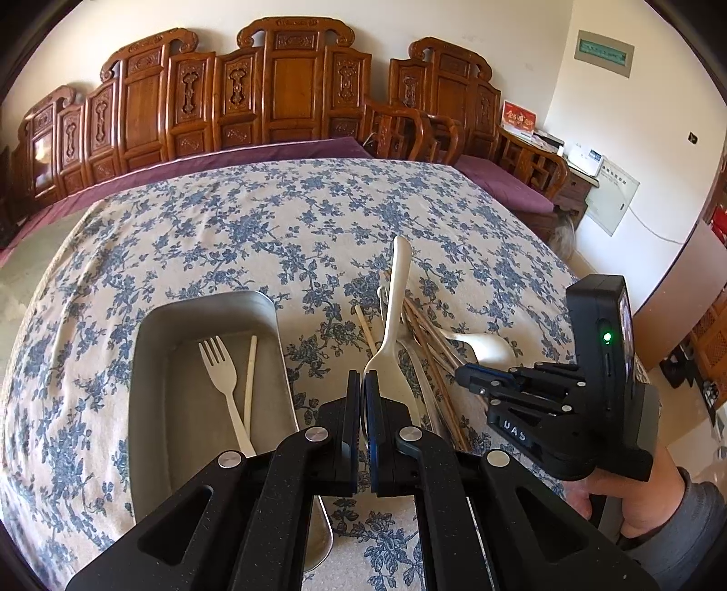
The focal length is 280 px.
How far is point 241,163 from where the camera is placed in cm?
83.8

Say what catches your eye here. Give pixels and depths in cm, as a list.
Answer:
- grey metal tray [150,328]: 18.6 cm
- light chopstick [250,377]: 21.8 cm
- cream fork [223,377]: 21.1 cm
- cream spoon [395,309]: 16.4 cm
- blue-flowered cloth [272,218]: 39.4 cm

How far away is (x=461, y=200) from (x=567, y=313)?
0.33m

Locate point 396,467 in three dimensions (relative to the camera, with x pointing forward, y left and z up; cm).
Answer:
(7.0, -1.0, -4.5)

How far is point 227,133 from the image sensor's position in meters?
0.93

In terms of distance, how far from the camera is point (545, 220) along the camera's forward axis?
1.03 metres

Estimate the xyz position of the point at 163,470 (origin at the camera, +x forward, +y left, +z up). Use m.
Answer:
(0.144, 0.150, -0.121)

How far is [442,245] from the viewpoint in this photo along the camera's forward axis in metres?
0.40

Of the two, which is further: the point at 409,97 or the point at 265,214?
the point at 409,97

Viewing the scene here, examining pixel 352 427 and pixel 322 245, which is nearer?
pixel 352 427

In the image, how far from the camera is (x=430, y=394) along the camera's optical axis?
23.7 centimetres

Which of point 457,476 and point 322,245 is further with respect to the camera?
point 322,245

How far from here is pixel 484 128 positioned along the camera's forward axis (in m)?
1.24

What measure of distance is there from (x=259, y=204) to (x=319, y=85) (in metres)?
0.96

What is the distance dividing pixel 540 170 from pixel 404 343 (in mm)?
1370

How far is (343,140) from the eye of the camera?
108.3 cm

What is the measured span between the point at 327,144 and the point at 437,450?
121.4 cm

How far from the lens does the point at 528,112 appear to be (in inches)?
47.18
